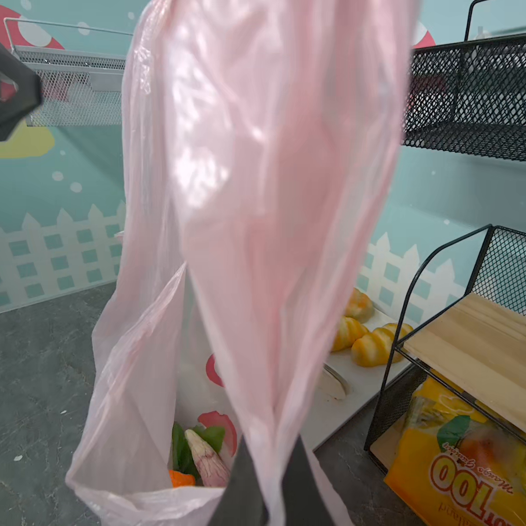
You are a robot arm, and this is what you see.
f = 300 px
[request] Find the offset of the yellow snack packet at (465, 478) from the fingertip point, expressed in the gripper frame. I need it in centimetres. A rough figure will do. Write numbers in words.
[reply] Right by eighteen centimetres, down by twenty centimetres and forward by nine centimetres.
